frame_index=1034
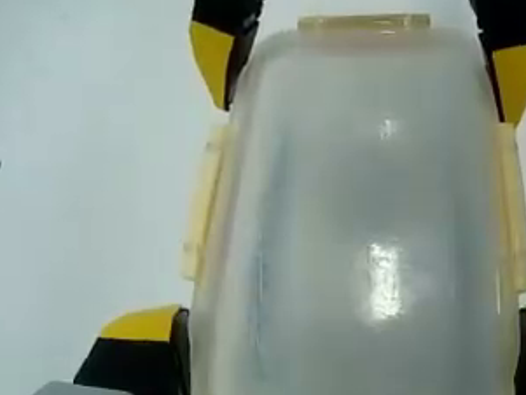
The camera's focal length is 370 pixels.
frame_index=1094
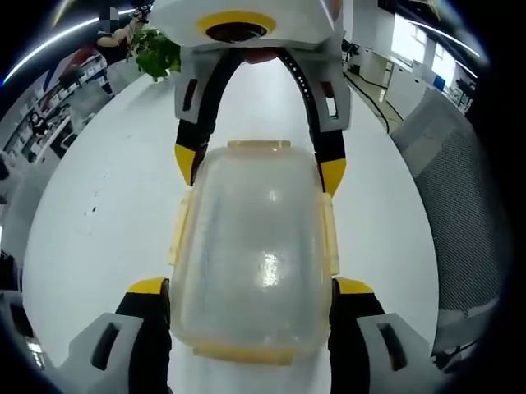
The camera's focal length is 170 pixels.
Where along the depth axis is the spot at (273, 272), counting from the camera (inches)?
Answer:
5.6
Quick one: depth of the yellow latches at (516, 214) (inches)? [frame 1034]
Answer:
4.6
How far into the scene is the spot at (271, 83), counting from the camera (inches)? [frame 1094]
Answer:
16.0
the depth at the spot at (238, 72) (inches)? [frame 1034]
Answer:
6.1
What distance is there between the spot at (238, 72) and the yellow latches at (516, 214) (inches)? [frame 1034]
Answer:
5.1
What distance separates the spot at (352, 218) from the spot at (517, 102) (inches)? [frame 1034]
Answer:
3.3
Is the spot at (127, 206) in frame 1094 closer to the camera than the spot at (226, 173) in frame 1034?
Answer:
nope
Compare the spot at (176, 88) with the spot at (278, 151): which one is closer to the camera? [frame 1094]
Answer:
spot at (176, 88)
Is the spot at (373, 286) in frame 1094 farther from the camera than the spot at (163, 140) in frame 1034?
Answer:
nope
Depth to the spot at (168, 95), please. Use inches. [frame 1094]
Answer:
17.4
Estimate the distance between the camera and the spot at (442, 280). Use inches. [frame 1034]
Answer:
5.1
